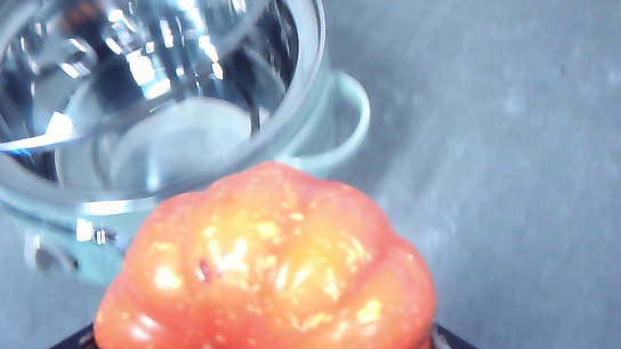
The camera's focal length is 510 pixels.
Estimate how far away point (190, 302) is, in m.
0.095
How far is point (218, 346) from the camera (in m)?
0.097
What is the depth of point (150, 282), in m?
0.097
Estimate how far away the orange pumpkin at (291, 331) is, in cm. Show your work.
Actual size: about 6.5 cm
Endpoints: (96, 317), (430, 341)
Apparent size = sqrt((430 - 96)^2 + (341 - 317)^2) = 335 px
Depth = focal length * actual size / apparent size = 510 * 6.5 / 335 = 9.9 cm
